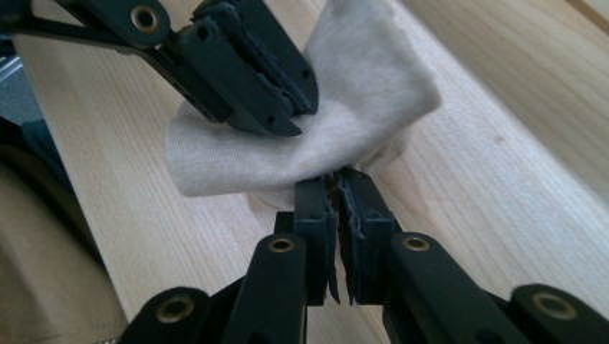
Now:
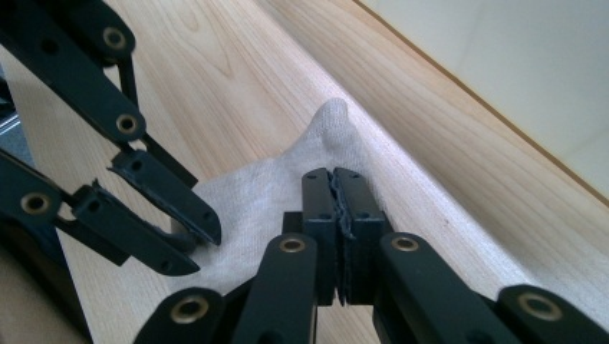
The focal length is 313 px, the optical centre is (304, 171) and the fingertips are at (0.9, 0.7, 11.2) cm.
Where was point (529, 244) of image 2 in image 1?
[601, 164]
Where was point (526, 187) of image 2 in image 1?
[607, 96]
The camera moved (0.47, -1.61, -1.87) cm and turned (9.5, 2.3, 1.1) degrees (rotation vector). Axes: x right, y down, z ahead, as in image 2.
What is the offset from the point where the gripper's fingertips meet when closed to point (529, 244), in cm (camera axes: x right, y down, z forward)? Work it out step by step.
Same point in image 1: (601, 164)
Lens distortion: small
Without the rotation = (601, 164) rotated by (-9.5, -2.3, -1.1) degrees = (581, 210)
Parallax in x = 581 - 529 = 52 px
Pixels from centre = 581 - 304 = 277 px
Depth = (focal length · move right - pixels from centre · move ahead) / parallax = (313 · 0.47 - 277 · (-1.87)) / 52 = (147.11 - (-517.99)) / 52 = 665.1 / 52 = 12.8 cm
Right of the camera = (x - centre x) · depth / focal length = (529 - 304) · 12.8 / 313 = 9.2 cm
Down from the camera = (y - centre y) · depth / focal length = (244 - 171) · 12.8 / 313 = 3.0 cm
Offset = (right, down, depth) - fingertips = (9.2, 3.0, 12.8) - (0.9, 0.7, 11.2) = (8.3, 2.3, 1.6) cm
Would the fingertips close on that exact spot? no
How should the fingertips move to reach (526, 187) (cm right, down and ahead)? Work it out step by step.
Same point in image 1: (607, 96)
Lens distortion: small
Without the rotation = (607, 96) rotated by (-9.5, -2.3, -1.1) degrees = (575, 146)
Parallax in x = 575 - 526 = 49 px
Pixels from centre = 575 - 304 = 271 px
Depth = (focal length · move right - pixels from centre · move ahead) / parallax = (313 · 0.47 - 271 · (-1.87)) / 49 = (147.11 - (-506.77)) / 49 = 653.88 / 49 = 13.3 cm
Right of the camera = (x - centre x) · depth / focal length = (526 - 304) · 13.3 / 313 = 9.4 cm
Down from the camera = (y - centre y) · depth / focal length = (187 - 171) · 13.3 / 313 = 0.7 cm
Offset = (right, down, depth) - fingertips = (9.4, 0.7, 13.3) - (0.9, 0.7, 11.2) = (8.5, 0.0, 2.1) cm
Would the fingertips close on that exact spot? no
